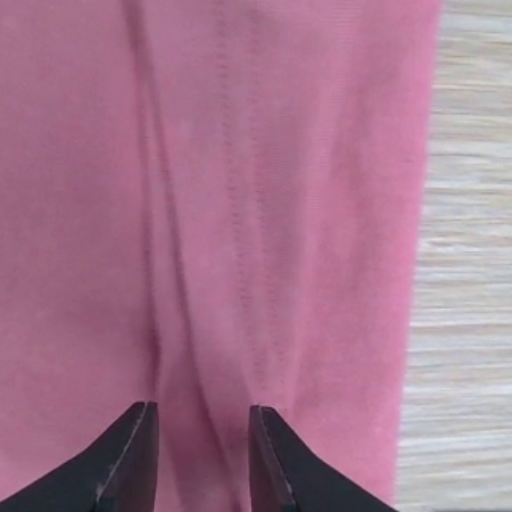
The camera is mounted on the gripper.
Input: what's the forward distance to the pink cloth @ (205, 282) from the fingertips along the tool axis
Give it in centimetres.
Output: It's 3.4 cm.
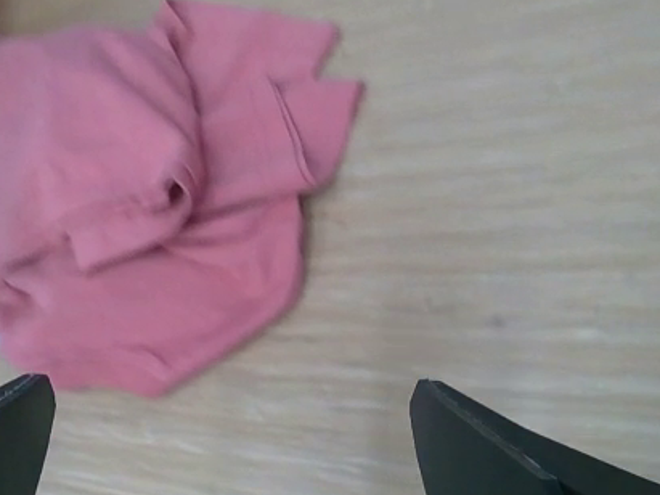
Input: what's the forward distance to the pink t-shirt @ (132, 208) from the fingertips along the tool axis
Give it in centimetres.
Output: It's 20.9 cm.
